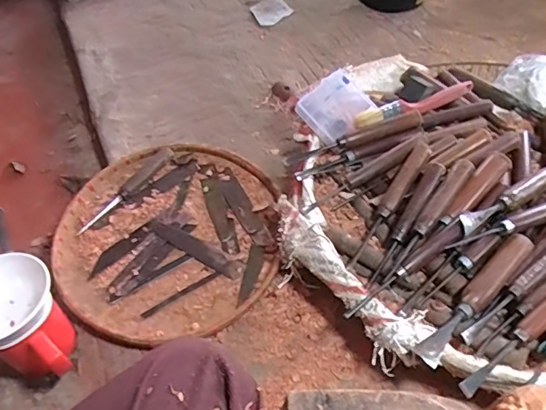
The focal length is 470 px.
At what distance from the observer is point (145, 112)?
79.5 centimetres

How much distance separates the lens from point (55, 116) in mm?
897

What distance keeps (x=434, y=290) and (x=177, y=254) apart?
317mm

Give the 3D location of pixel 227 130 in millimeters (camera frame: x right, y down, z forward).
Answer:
(-71, -116, 743)

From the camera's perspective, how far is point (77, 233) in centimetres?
64.0

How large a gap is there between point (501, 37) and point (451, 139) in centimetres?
36.3

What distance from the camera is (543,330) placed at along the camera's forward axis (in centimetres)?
43.8

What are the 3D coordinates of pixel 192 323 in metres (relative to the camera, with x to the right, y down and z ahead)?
(-0.093, 0.137, 0.549)

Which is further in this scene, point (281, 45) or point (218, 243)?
point (281, 45)

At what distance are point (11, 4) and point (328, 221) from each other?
3.435ft

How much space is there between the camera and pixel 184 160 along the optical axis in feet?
2.309

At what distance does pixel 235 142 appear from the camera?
2.390 ft

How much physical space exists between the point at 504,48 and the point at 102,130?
697mm

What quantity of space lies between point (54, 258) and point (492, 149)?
56.1cm

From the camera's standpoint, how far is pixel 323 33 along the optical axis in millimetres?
860

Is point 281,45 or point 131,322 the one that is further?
point 281,45

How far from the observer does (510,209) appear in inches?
20.27

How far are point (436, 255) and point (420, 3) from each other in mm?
596

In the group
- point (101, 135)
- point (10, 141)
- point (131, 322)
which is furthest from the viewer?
point (10, 141)

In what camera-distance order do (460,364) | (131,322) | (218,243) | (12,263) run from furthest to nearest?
(218,243) → (131,322) → (12,263) → (460,364)

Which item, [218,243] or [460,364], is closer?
[460,364]

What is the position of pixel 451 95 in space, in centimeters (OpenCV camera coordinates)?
(23.9, -14.7, 63.6)

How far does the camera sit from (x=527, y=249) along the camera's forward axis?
49.0 centimetres
